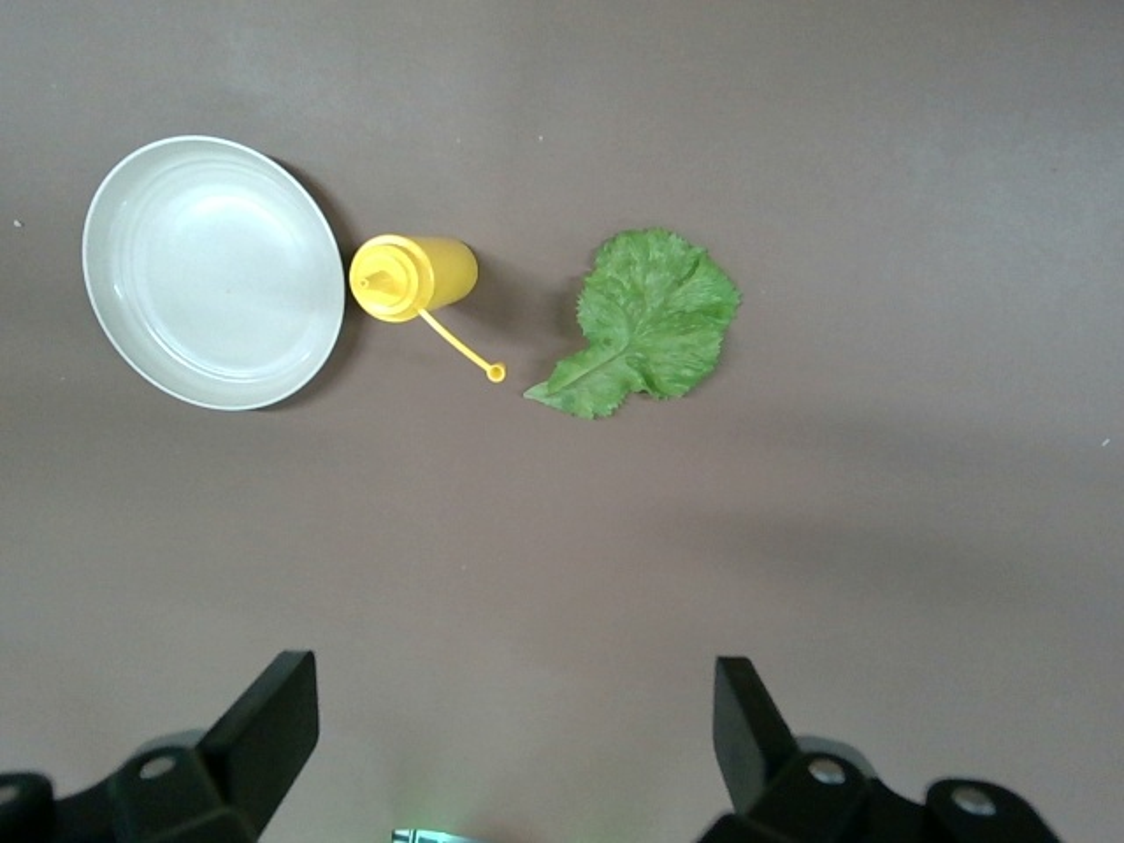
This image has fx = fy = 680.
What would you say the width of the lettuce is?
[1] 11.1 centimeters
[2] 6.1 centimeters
[1] 11.1 centimeters

